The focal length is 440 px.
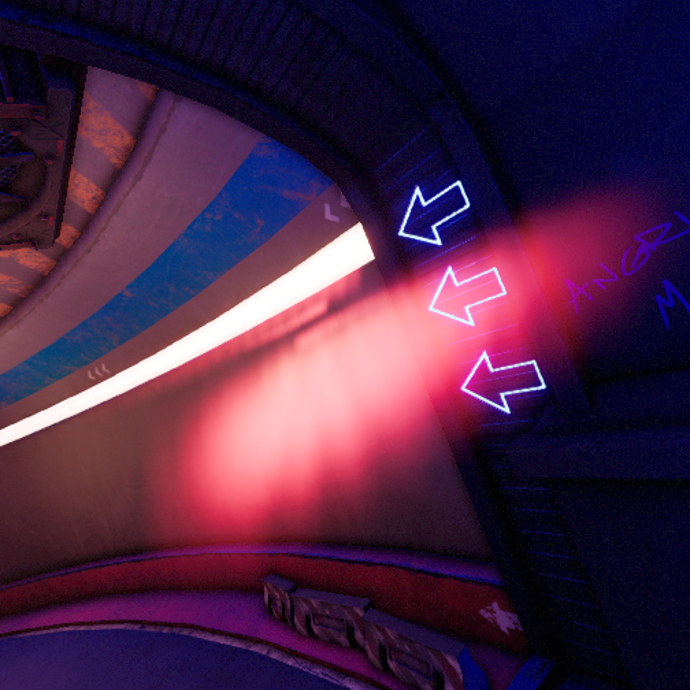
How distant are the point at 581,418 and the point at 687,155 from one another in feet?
10.6

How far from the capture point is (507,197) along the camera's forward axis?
6.05 meters

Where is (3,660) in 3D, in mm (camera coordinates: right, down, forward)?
(-12679, 11640, 15965)

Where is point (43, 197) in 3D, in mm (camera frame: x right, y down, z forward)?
(-5886, -2870, 7965)

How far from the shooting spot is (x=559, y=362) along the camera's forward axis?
19.9 ft

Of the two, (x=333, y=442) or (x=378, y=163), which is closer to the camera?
(x=378, y=163)

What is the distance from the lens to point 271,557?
43.4 feet

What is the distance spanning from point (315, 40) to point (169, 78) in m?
2.16

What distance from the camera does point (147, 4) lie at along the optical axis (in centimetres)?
513

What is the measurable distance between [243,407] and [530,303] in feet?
31.7

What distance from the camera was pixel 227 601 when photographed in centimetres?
1407

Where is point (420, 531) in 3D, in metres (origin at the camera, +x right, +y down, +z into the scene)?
(1.64, 4.11, 10.10)

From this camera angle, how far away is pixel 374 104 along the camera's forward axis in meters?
6.59

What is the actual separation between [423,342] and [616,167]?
363 centimetres

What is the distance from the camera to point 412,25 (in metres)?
5.63

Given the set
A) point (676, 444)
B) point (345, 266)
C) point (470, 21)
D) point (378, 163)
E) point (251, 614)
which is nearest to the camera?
point (676, 444)

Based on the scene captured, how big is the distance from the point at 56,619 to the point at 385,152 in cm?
2177

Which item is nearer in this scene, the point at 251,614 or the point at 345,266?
the point at 345,266

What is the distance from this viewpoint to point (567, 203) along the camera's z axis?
567 centimetres

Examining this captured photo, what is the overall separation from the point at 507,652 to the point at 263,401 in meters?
7.90

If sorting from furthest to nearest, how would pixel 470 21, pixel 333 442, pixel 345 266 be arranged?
pixel 333 442 → pixel 345 266 → pixel 470 21

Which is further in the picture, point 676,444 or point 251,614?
point 251,614

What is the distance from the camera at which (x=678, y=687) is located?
6.05 metres
